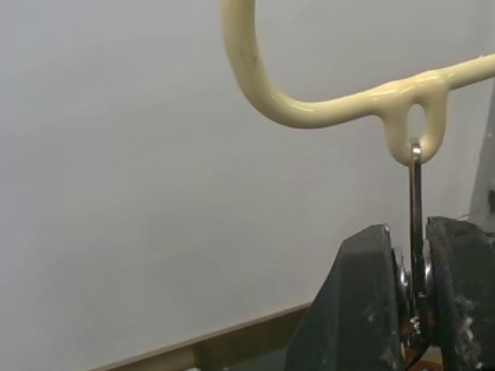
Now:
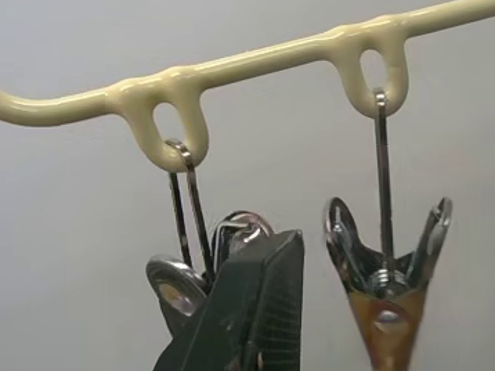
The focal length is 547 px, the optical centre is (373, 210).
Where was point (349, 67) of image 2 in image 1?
moved
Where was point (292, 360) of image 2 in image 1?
on the gripper
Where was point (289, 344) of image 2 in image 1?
on the gripper
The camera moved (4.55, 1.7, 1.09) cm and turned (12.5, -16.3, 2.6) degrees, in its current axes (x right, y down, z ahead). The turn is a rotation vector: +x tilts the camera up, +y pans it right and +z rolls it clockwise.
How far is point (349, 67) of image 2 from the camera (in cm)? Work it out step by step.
In image 1: it moved, so can't triangulate
Depth by eye ≈ 16.8 cm
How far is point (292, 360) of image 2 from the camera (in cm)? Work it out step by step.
In image 1: it moves with the camera, so can't triangulate
Depth by eye ≈ 9.0 cm
